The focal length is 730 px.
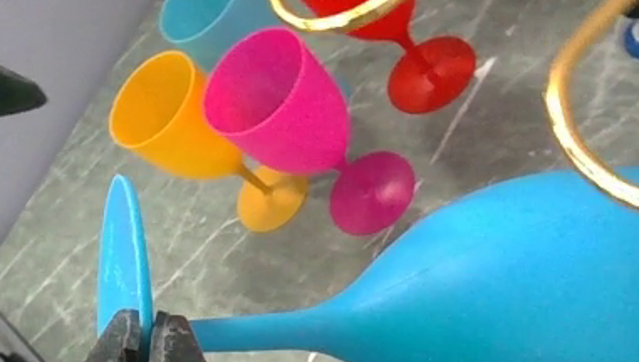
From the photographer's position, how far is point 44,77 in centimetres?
87.6

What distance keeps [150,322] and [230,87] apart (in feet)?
1.311

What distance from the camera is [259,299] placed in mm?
612

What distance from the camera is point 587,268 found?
0.574 feet

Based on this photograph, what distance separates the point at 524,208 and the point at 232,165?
16.43 inches

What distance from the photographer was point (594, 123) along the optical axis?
53.6 centimetres

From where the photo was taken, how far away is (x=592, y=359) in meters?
0.173

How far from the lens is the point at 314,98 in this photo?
473mm

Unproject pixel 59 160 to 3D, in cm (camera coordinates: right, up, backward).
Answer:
(-33.0, 2.8, -88.9)

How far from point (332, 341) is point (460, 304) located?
0.031 meters

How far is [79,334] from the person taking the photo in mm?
709

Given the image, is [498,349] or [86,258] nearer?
[498,349]

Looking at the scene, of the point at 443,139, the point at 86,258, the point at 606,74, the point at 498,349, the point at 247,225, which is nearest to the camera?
the point at 498,349

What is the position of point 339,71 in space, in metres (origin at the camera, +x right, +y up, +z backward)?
(0.015, 0.100, -0.693)

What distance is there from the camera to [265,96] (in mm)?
534

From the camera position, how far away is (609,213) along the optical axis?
184 mm

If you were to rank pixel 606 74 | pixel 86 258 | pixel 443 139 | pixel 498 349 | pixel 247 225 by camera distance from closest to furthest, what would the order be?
pixel 498 349
pixel 606 74
pixel 443 139
pixel 247 225
pixel 86 258

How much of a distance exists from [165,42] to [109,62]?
102 mm

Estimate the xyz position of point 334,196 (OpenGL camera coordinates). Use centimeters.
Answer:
(1.0, -1.4, -62.0)

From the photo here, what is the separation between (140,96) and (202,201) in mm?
164

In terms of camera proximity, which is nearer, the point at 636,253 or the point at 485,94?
the point at 636,253

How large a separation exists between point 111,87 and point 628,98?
1.956 feet

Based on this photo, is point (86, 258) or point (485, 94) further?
point (86, 258)
